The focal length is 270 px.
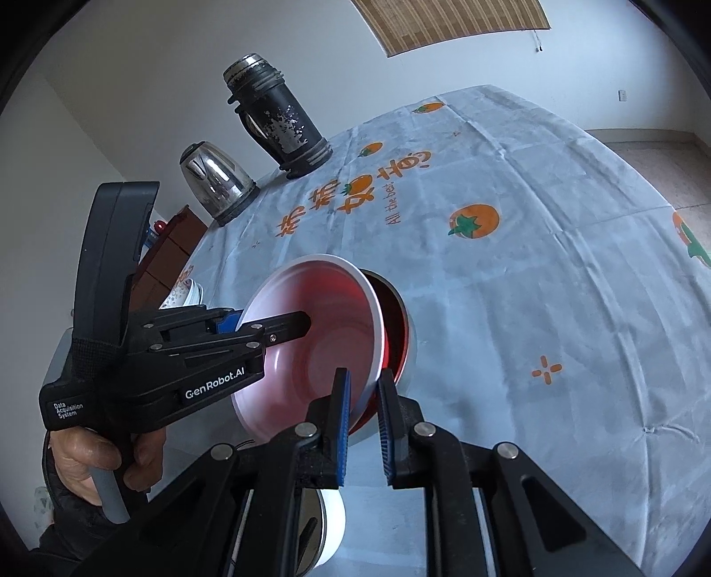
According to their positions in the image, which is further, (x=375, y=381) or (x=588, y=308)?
(x=588, y=308)

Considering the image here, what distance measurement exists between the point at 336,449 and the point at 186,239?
2664 mm

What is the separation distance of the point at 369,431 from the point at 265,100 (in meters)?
0.616

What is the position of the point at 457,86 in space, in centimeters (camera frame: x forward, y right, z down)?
(123.9, 63.4, -139.9)

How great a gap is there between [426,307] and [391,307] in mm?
71

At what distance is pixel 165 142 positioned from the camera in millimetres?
1566

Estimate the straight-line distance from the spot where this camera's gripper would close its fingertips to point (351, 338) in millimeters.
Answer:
55

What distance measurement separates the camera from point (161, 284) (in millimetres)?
1828

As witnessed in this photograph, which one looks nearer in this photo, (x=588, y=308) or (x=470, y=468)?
(x=470, y=468)

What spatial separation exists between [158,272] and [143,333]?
7.502 ft

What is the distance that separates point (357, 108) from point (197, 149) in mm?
1346

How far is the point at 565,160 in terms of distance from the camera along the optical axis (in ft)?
0.757

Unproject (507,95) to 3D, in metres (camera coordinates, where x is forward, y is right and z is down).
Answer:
(0.409, 0.339, -0.477)

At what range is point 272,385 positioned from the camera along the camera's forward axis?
0.581 ft

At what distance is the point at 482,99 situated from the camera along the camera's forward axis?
0.442m

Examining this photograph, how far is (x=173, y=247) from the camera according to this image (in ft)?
6.488

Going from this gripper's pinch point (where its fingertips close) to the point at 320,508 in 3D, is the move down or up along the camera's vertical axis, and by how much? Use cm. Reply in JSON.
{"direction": "down", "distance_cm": 7.4}

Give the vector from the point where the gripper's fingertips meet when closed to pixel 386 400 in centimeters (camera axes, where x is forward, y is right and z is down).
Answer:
(-3.4, 0.9, -0.2)

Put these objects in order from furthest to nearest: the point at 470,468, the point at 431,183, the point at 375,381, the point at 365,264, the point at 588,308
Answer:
1. the point at 431,183
2. the point at 365,264
3. the point at 588,308
4. the point at 375,381
5. the point at 470,468

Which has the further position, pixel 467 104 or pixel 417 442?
pixel 467 104

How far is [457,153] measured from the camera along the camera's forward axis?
0.338 metres

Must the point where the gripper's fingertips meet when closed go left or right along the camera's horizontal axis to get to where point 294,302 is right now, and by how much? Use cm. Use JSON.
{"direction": "left", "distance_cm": 4.5}

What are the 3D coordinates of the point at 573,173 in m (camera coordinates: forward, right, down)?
(0.215, 0.250, -0.153)

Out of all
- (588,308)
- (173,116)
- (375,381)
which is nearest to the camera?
(375,381)

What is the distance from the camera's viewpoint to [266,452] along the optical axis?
6.6cm

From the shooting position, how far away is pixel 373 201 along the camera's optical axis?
0.357 meters

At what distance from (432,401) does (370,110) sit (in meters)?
1.871
